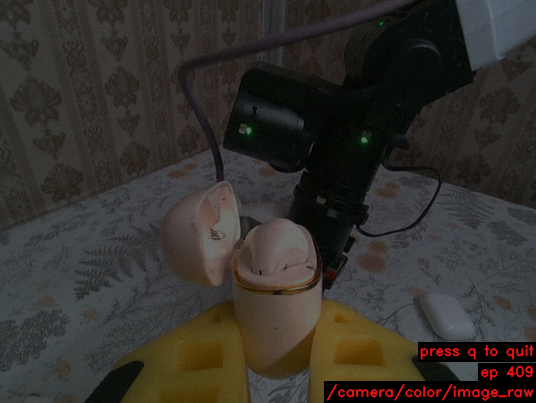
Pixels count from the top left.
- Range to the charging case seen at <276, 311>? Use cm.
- Roughly 7.0 cm.
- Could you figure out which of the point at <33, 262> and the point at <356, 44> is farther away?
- The point at <33, 262>.
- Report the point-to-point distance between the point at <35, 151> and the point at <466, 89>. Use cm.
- Roughly 78.7 cm.
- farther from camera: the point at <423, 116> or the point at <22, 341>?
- The point at <423, 116>.
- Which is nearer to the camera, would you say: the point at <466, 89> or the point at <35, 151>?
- The point at <35, 151>.
